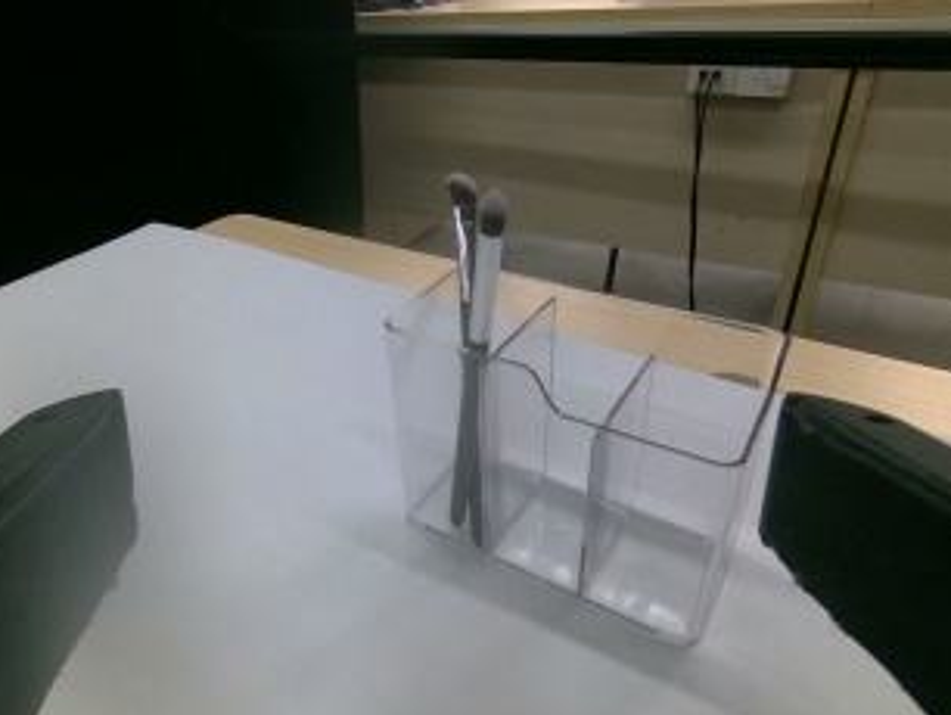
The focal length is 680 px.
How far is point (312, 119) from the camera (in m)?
1.370
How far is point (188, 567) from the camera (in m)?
0.291
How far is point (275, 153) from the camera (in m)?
1.389
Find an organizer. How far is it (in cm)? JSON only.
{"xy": [613, 483], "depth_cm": 22.3}
